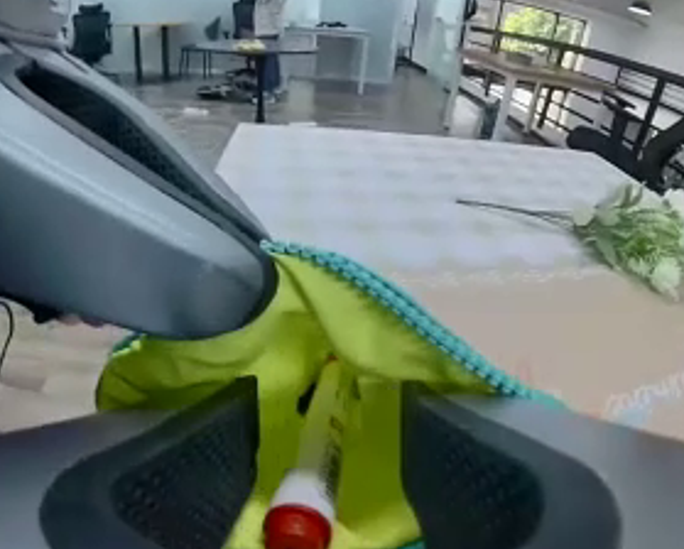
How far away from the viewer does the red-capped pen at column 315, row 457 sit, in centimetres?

10.2 cm

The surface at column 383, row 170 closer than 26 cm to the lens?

nope

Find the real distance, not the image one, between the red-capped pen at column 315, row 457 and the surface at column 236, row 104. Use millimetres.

4000 mm

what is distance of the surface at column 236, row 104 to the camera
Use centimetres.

349.3 cm

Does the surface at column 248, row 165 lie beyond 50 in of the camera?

nope

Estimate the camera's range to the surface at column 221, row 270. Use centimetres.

7.1 cm

